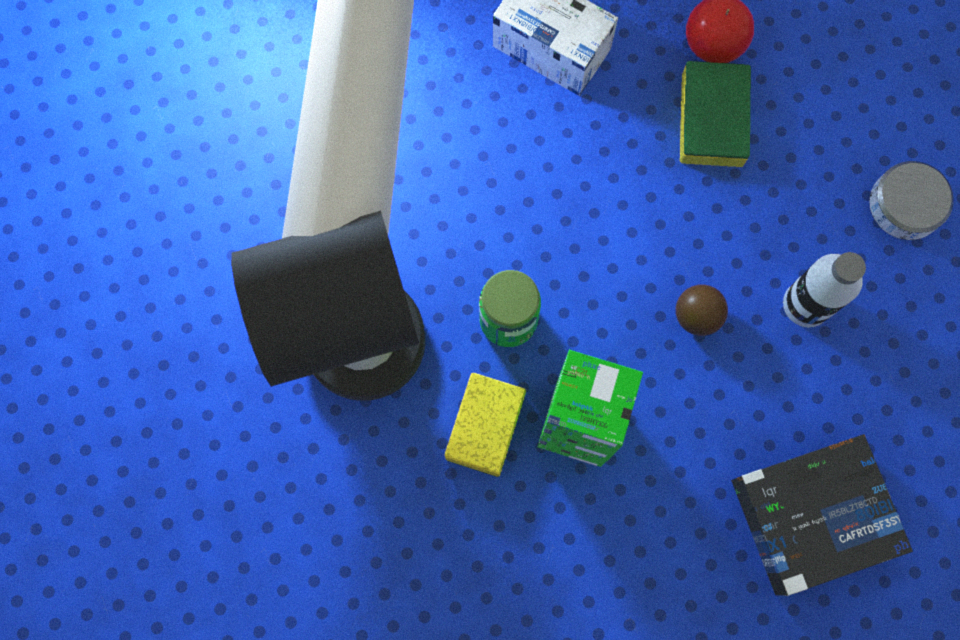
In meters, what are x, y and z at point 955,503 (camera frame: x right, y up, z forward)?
(0.513, -0.198, 1.201)

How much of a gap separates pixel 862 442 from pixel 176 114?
0.854 meters

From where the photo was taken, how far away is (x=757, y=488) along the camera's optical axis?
1.155m

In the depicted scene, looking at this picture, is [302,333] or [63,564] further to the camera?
[63,564]

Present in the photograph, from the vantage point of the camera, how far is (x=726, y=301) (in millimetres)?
1214

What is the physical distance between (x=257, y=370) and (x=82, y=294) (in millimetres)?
220

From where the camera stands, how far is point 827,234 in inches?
50.02

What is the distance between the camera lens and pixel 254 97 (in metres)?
1.312

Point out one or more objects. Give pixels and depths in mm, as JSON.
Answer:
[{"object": "ball", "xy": [701, 310], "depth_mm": 1194}, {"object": "box", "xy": [555, 38], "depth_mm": 1244}]

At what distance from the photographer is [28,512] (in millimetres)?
1202

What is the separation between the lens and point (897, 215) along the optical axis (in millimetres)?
1239

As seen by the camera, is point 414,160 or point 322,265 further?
point 414,160

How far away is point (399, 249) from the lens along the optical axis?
4.162ft

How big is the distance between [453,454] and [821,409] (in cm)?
40.9

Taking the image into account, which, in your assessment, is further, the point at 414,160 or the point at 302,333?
the point at 414,160

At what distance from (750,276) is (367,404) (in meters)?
0.454

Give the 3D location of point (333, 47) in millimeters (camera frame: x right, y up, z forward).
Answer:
(-114, 212, 868)

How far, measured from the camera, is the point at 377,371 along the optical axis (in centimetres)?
120.1
